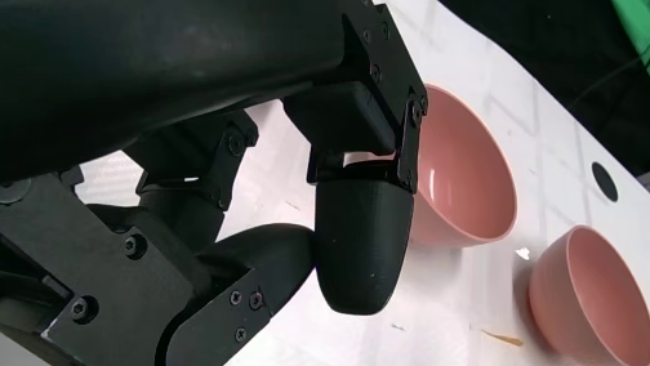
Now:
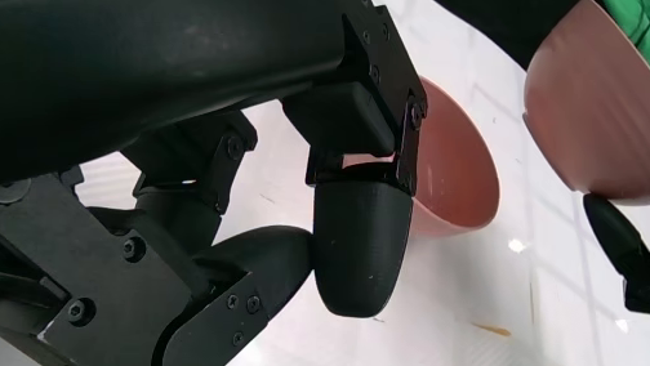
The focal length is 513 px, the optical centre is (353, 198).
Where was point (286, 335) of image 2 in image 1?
[310, 339]
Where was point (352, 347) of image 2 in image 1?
[372, 352]
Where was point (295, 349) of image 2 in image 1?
[318, 353]
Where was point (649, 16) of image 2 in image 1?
out of view
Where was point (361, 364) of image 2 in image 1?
out of view
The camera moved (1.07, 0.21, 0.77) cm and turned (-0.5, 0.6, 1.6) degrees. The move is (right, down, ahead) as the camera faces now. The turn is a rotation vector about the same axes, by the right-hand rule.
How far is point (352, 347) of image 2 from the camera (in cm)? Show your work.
Same point in image 1: (372, 352)
Lens distortion: small
Corrected for the turn = (372, 352) rotated by (0.5, -0.6, -1.6) degrees = (371, 347)
Disparity in x = 371 - 352 = 19 px
Pixels from centre = 371 - 353 = 18 px
Depth = (focal length × move right - pixels from centre × move ahead) / disparity = (513 × 1.07 - 18 × 0.77) / 19 = (548.91 - 13.86) / 19 = 535.05 / 19 = 28.2 cm
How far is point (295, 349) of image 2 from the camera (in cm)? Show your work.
Same point in image 1: (318, 353)
Lens distortion: small
Corrected for the turn = (318, 353) rotated by (0.5, -0.6, -1.6) degrees = (317, 349)
Disparity in x = 317 - 295 = 22 px
Pixels from centre = 317 - 353 = -36 px
Depth = (focal length × move right - pixels from centre × move ahead) / disparity = (513 × 1.07 - (-36) × 0.77) / 22 = (548.91 - (-27.72)) / 22 = 576.63 / 22 = 26.2 cm
